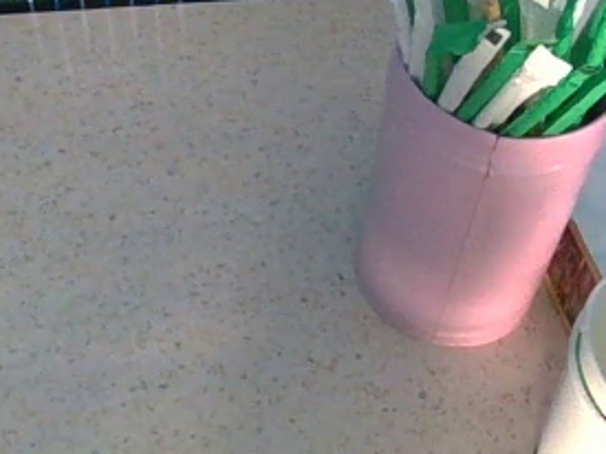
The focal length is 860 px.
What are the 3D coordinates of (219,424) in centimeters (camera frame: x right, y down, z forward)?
(-4.1, 9.7, 42.5)

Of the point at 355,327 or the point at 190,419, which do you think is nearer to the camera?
the point at 190,419

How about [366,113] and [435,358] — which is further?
[366,113]

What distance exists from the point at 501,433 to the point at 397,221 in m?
0.12

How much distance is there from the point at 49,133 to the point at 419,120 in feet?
0.92

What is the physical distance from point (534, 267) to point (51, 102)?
331 millimetres

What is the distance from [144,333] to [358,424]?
122 millimetres

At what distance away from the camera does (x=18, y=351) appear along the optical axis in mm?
445

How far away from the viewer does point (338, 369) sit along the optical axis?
1.473ft

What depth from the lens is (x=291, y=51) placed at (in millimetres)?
616

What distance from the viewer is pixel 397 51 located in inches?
14.45

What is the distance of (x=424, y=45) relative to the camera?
0.34 meters

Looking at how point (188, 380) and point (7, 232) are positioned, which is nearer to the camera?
point (188, 380)

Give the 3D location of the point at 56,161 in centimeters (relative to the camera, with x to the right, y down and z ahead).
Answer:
(-15.2, -4.0, 53.1)

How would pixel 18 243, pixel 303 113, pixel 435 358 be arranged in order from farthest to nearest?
pixel 303 113, pixel 18 243, pixel 435 358

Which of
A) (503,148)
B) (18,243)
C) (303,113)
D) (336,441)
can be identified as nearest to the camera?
(503,148)

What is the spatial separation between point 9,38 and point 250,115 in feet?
0.61

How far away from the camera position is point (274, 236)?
50.4cm

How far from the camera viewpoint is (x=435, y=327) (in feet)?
1.49

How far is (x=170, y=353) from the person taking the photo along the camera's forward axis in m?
0.45

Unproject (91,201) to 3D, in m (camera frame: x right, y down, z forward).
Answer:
(-0.126, -0.015, 0.513)

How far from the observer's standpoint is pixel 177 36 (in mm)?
620

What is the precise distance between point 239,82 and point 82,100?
0.345 feet
